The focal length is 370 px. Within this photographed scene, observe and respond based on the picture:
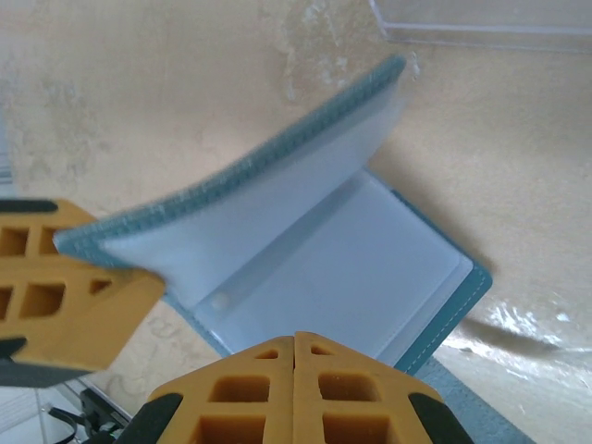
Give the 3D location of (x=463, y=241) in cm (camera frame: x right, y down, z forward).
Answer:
(7.6, 1.0, 16.2)

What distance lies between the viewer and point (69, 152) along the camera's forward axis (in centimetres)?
38.6

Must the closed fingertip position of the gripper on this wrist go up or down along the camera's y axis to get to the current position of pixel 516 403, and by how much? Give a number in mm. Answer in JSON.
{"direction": "down", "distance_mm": 48}

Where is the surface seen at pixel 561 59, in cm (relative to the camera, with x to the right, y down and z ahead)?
(9.7, -5.8, 13.1)

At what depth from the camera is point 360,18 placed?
17.3 cm

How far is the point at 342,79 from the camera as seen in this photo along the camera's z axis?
7.23 inches

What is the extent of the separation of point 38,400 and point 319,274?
716 mm

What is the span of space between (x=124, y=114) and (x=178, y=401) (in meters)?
0.30

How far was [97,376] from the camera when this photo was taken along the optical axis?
45.5 centimetres

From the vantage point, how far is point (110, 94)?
0.32 meters

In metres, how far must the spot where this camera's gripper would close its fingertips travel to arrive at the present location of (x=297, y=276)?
0.05

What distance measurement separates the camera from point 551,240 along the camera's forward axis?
0.14m

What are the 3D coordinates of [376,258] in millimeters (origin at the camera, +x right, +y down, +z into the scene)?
(35, 17, 156)

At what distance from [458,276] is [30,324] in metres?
0.16

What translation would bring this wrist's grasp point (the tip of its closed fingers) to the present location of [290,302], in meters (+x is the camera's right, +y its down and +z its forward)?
(-0.002, -0.002, 0.048)

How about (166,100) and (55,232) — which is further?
(166,100)

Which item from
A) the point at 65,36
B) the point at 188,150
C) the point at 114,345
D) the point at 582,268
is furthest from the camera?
the point at 65,36

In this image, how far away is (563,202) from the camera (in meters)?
0.14

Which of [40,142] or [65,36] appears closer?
[65,36]

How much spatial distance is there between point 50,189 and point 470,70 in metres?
0.47

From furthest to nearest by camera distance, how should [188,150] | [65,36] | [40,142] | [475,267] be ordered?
[40,142] → [65,36] → [188,150] → [475,267]

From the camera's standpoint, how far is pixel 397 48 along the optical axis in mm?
164

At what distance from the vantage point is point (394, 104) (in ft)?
0.56

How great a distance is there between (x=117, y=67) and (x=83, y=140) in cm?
9.7

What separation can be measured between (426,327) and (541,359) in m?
0.05

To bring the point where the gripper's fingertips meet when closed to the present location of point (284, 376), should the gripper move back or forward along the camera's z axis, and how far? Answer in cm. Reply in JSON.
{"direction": "back", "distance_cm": 2.4}

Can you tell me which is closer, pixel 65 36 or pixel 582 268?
pixel 582 268
